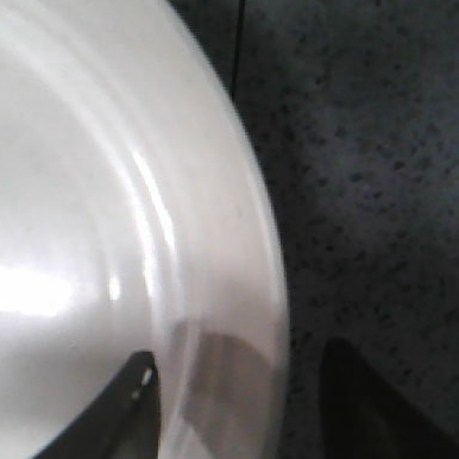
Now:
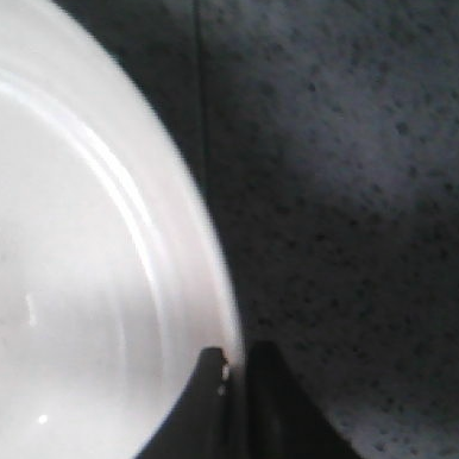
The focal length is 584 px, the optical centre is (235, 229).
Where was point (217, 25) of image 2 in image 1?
out of view
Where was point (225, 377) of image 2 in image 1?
on the gripper
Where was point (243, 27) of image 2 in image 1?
out of view
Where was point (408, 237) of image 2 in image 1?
out of view
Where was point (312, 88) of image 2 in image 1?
out of view
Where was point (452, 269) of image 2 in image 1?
out of view
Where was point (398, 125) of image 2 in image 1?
out of view
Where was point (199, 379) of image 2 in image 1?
on the gripper
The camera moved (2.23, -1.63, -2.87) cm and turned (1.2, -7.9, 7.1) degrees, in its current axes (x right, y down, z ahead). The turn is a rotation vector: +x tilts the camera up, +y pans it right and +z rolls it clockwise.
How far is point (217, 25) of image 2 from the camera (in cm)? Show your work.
In image 1: out of view, so can't triangulate
Estimated depth ≈ 15.8 cm
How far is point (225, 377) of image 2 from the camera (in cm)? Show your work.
In image 1: it moves with the camera, so can't triangulate
Estimated depth ≈ 9.9 cm
